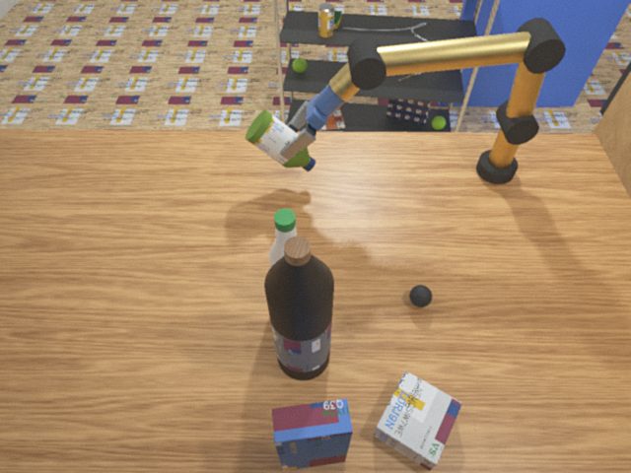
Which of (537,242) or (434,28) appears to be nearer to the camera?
(537,242)

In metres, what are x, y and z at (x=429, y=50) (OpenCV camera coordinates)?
(0.192, -0.313, 0.757)

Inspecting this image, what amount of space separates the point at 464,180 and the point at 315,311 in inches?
23.38

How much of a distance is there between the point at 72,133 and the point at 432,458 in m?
1.041

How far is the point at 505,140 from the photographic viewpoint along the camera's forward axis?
906mm

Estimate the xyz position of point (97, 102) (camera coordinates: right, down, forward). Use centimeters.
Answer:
(-120.6, -73.8, 248.3)

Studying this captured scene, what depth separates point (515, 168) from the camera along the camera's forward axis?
0.961 m

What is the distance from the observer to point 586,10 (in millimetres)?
2028

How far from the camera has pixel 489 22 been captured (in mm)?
1764

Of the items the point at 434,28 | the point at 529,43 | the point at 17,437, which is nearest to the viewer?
the point at 17,437

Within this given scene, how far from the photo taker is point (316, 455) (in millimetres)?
590

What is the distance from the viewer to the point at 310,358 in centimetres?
65.1

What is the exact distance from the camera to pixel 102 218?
927 millimetres

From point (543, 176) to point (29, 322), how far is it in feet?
3.496

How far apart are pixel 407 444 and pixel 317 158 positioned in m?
0.634

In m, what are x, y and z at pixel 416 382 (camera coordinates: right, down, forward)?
(0.152, 0.220, 0.674)

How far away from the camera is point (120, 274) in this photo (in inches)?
33.29

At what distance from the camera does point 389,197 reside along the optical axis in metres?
0.959

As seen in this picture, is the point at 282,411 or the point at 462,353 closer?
the point at 282,411

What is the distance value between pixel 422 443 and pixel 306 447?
0.181m

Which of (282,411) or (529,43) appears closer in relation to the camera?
(282,411)

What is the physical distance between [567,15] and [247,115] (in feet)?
5.232

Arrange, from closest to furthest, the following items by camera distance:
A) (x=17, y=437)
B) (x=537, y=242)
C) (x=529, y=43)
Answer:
(x=17, y=437) → (x=529, y=43) → (x=537, y=242)
